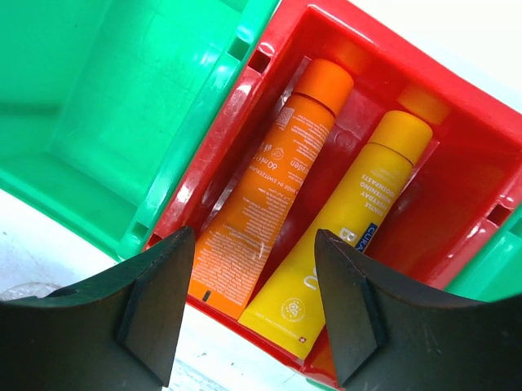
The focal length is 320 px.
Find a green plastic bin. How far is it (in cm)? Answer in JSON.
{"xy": [115, 85], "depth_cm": 20.9}
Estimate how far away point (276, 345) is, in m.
0.19
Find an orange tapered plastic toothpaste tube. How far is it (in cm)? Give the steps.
Pixel: (234, 246)
Opposite edges: (207, 303), (325, 60)
Apparent size = √((325 - 207)² + (303 - 60)²) = 270 px
Physical size ≈ 14.7 cm
Distance = focal length × physical size / apparent size = 320 × 14.7 / 270 = 17.4 cm
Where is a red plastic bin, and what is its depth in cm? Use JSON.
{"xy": [465, 187], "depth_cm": 15.2}
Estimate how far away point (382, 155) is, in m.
0.17
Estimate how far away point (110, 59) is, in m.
0.21
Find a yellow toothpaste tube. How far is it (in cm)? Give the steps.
Pixel: (285, 314)
Opposite edges: (271, 340), (406, 112)
Apparent size = √((406 - 271)² + (340 - 112)²) = 265 px
Physical size ≈ 14.6 cm
Distance = focal length × physical size / apparent size = 320 × 14.6 / 265 = 17.6 cm
